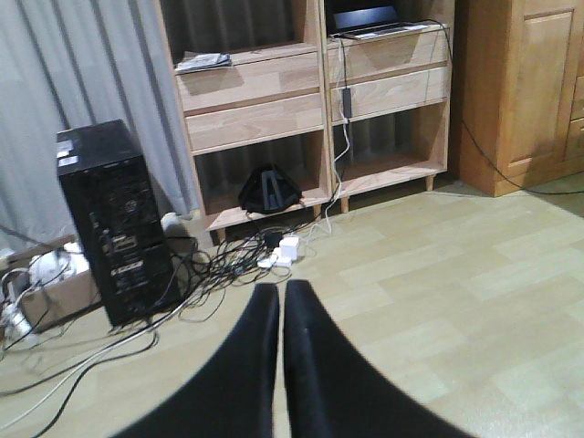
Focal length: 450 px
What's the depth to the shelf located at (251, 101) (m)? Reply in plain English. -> The shelf located at (251, 101) sits 1.749 meters from the camera.
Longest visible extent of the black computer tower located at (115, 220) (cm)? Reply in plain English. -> Along its longest axis, the black computer tower located at (115, 220) measures 77.2 centimeters.
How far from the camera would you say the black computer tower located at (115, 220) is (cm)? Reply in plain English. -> From where the picture was taken, the black computer tower located at (115, 220) is about 143.2 centimeters away.
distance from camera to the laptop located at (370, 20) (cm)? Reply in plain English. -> In camera coordinates, the laptop located at (370, 20) has a depth of 194.2 centimeters.
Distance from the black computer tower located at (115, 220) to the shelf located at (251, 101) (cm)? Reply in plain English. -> The estimated distance from the black computer tower located at (115, 220) to the shelf located at (251, 101) is 68.3 centimeters.
